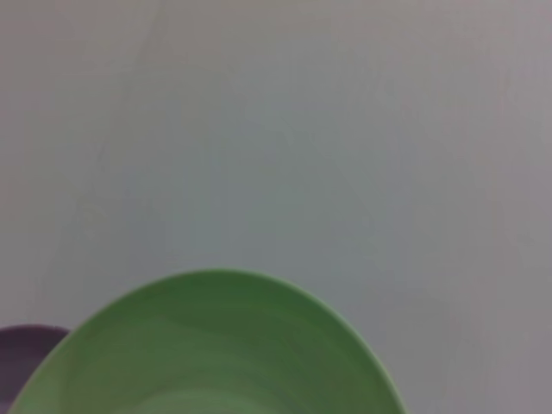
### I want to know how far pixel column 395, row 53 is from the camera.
653 mm

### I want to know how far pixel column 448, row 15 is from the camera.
656 mm

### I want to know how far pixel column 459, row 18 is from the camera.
652 mm

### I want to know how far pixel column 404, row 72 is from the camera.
642 mm

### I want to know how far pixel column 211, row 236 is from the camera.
604 mm

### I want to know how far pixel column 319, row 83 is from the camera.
656 mm

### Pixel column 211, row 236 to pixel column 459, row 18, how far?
405 mm

